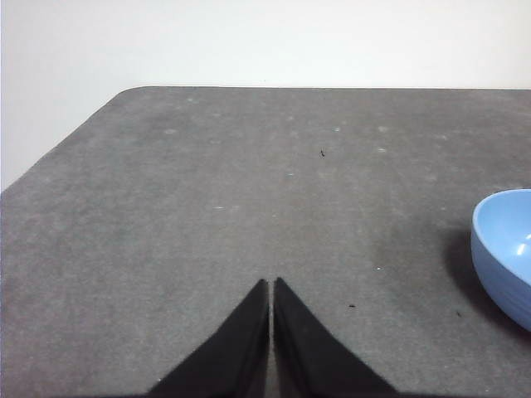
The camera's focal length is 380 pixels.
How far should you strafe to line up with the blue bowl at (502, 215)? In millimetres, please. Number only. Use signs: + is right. 175
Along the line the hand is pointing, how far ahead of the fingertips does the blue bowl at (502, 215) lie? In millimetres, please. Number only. 161
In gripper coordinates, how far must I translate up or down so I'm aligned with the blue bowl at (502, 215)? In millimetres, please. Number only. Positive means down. 42
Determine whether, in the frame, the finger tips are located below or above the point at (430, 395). above
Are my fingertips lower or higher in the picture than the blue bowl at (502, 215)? lower
